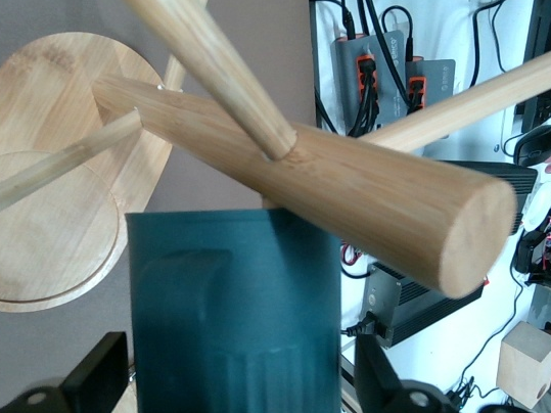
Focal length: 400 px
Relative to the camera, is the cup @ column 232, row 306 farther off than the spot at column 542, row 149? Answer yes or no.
No.
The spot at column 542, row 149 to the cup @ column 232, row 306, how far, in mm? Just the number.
783
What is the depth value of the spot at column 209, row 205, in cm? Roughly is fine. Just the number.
38
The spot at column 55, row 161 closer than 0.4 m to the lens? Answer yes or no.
Yes.
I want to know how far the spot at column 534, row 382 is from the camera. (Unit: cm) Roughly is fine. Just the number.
100
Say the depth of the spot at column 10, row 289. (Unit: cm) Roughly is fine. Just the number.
29
